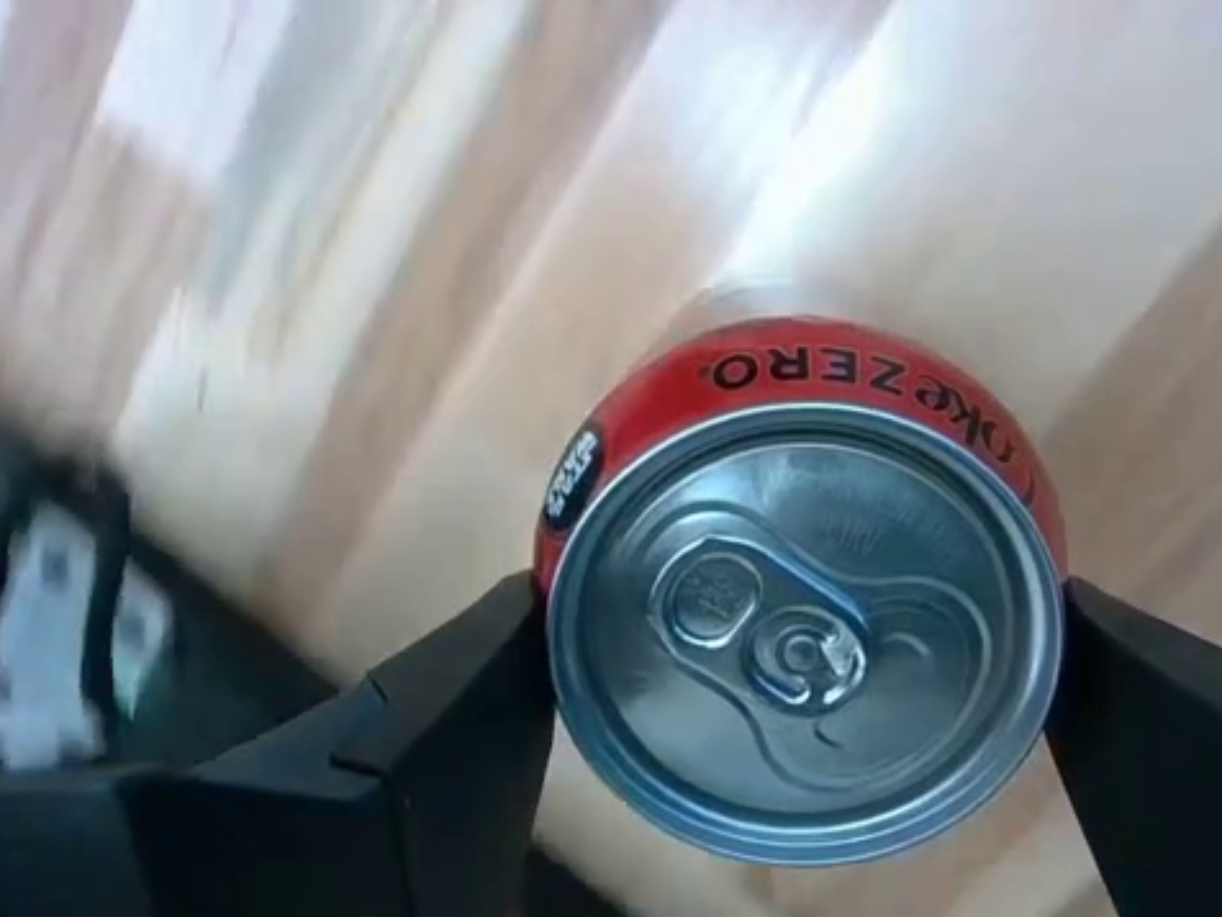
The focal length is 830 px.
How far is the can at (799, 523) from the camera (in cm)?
9.3
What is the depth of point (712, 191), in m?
0.206
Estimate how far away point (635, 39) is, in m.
0.202
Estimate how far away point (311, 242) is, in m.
0.237
